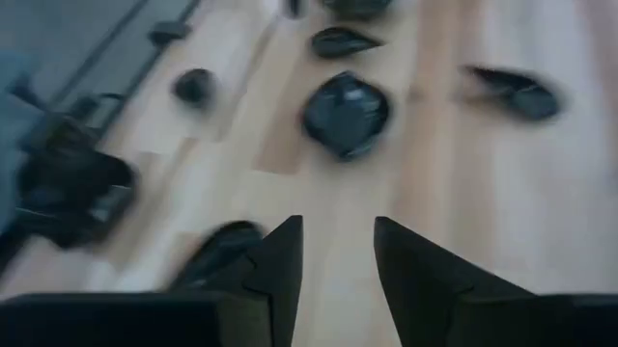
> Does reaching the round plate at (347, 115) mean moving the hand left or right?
Right.
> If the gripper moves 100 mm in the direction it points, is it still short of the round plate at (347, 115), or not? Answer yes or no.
Yes.
